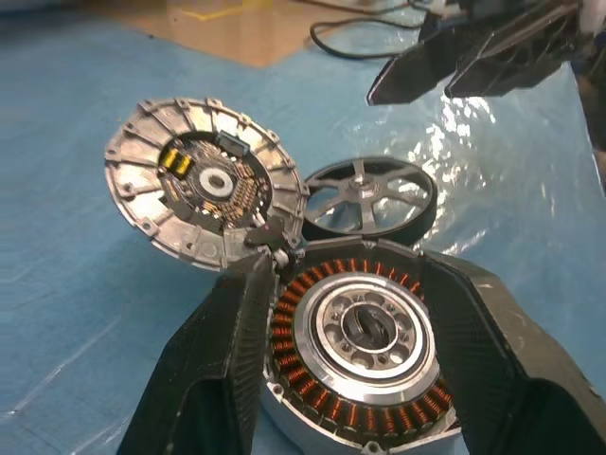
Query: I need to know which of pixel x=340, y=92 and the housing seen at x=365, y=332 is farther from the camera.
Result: pixel x=340, y=92
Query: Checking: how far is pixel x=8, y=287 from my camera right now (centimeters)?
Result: 17.7cm
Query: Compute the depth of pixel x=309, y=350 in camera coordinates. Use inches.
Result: 5.4in
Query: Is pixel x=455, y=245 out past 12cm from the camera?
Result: yes
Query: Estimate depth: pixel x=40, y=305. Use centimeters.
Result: 17.2cm
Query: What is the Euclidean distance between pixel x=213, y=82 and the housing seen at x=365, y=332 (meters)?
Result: 0.331m
